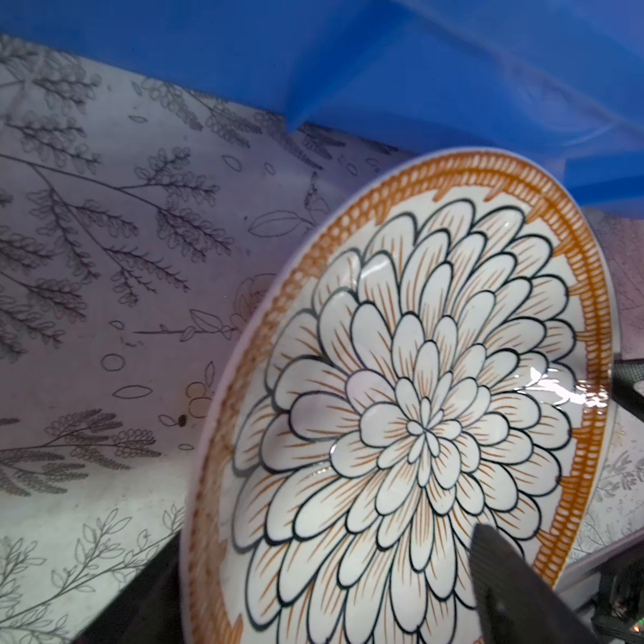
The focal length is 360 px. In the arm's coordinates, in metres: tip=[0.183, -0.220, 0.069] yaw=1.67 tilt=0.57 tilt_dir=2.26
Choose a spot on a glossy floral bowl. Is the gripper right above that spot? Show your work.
Glossy floral bowl: at (413, 412)
Going straight down, the gripper lands at: (290, 485)
Gap right in the picture: about 0.060 m
Gap up in the picture: about 0.011 m
Picture right, in the arm's axes = (cos(yaw), sin(yaw)) = (cos(1.67), sin(1.67)) = (-0.099, 0.995)
Picture up, in the arm's axes = (-sin(yaw), cos(yaw)) = (-0.995, -0.099)
Move = gap right * picture right + gap up * picture up = 0.060 * (-0.099, 0.995) + 0.011 * (-0.995, -0.099) = (-0.017, 0.059) m
Target = tip + move = (0.183, -0.220) + (-0.017, 0.059) = (0.166, -0.161) m
Distance to move = sqrt((-0.017)^2 + 0.059^2) = 0.061 m
Lined up (within 0.02 m)? 0.061 >= 0.02, so no
